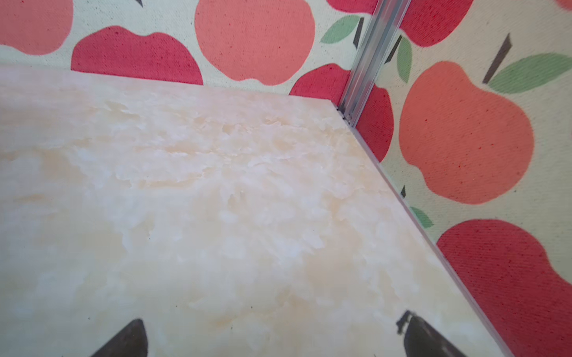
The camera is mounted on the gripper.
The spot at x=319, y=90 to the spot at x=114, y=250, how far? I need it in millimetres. around 419 millimetres
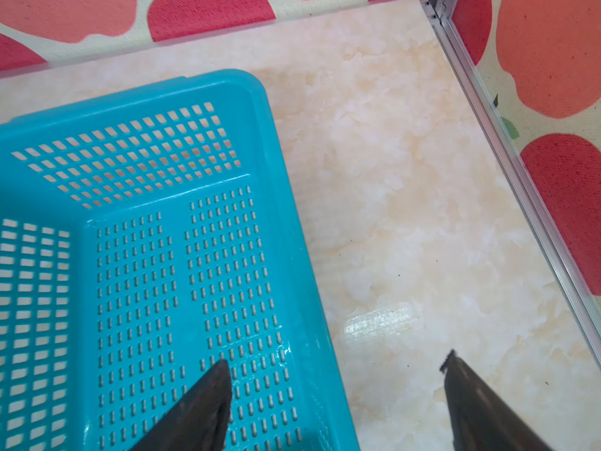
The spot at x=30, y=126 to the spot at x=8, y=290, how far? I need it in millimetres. around 124 millimetres
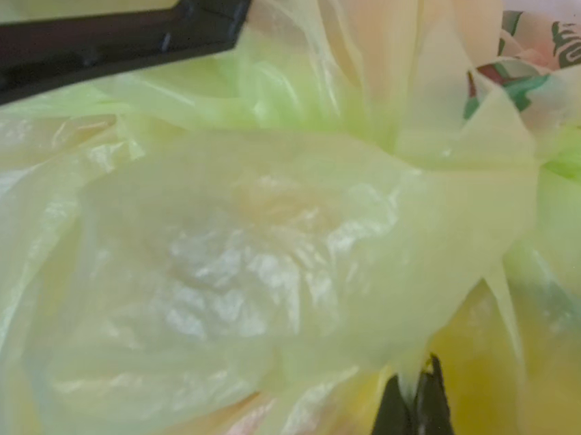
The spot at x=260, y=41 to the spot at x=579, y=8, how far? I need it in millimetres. around 170 millimetres
